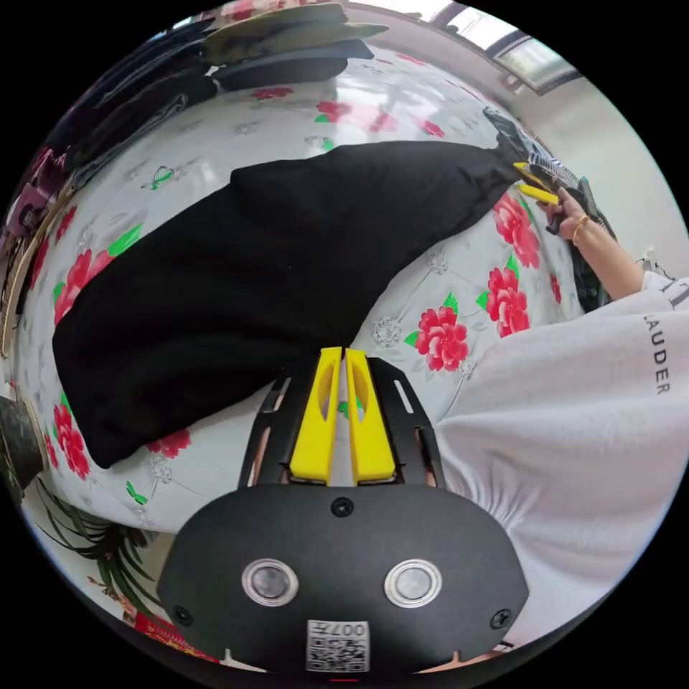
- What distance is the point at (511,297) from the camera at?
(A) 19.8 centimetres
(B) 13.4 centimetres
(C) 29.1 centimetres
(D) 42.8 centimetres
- C
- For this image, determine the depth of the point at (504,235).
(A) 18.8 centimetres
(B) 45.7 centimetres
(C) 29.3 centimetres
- C
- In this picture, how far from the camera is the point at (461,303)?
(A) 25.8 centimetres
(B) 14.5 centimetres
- A
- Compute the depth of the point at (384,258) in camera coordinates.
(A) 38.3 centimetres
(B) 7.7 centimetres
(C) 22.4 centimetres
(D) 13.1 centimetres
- C
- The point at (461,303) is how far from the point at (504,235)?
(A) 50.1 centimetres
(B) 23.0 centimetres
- B
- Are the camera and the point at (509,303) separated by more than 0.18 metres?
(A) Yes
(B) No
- A
